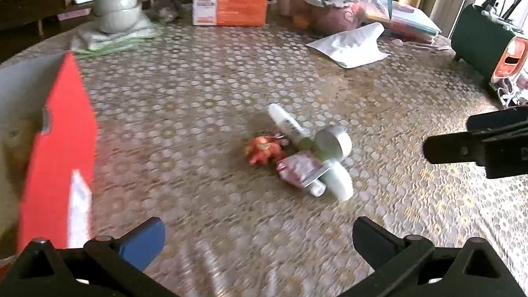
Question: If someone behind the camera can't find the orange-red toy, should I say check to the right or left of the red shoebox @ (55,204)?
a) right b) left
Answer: a

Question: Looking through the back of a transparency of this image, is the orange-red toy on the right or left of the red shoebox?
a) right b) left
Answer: b

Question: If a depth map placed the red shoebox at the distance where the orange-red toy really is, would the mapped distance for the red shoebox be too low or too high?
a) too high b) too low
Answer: a

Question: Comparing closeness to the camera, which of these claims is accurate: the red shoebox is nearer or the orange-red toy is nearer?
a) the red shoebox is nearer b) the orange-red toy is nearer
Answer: a

